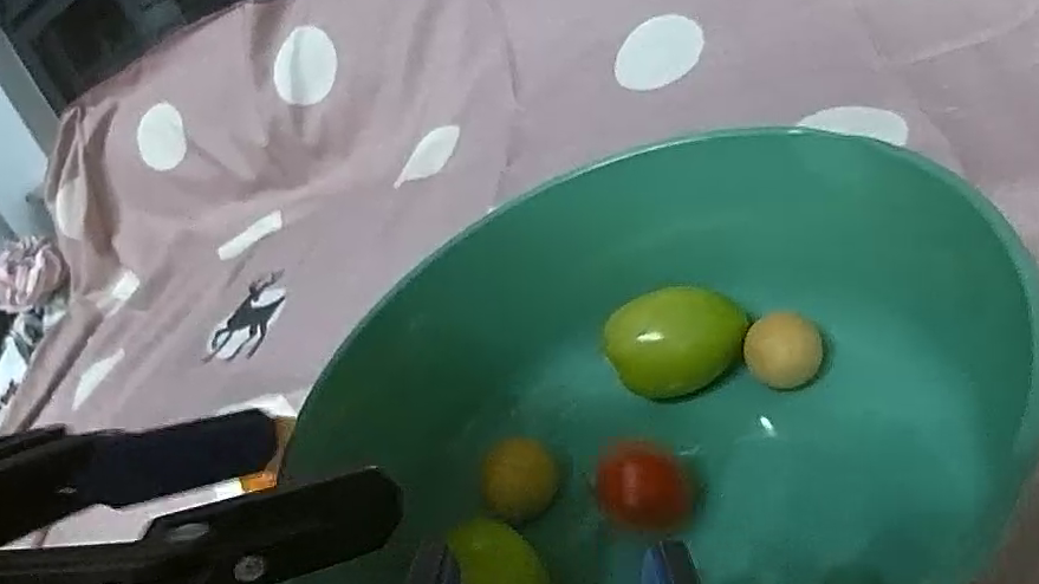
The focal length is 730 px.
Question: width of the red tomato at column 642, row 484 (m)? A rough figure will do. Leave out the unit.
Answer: 0.03

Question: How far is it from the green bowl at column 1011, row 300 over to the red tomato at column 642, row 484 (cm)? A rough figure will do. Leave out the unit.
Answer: 12

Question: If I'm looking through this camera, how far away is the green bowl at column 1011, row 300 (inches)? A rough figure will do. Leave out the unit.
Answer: 6

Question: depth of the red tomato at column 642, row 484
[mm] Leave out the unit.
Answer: 216

